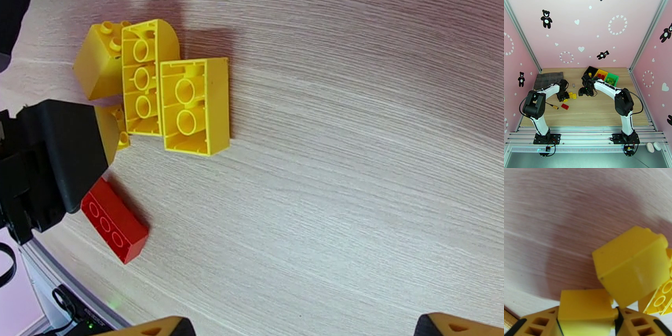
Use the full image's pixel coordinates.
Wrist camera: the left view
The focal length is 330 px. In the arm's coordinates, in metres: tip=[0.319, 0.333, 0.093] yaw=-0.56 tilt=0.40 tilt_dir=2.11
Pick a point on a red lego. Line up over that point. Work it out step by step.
Red lego: at (115, 221)
Going straight down, the gripper lands at: (363, 221)
Error right in the image ≈ -0.175 m
Error up in the image ≈ -0.024 m
Image right, in the arm's axes = (cos(yaw), sin(yaw)) = (cos(-0.56), sin(-0.56)) = (0.847, -0.531)
Image up, in the arm's axes = (-sin(yaw), cos(yaw)) = (0.531, 0.847)
Move = error right * image right + error up * image up = -0.175 * (0.847, -0.531) + (-0.024) * (0.531, 0.847) = (-0.161, 0.073) m
Goal = tip + move = (0.319, 0.333) + (-0.161, 0.073) = (0.158, 0.406) m
Length of the move = sqrt((-0.161)^2 + 0.073^2) = 0.177 m
Lined up already (within 0.02 m)? 0.177 >= 0.02, so no
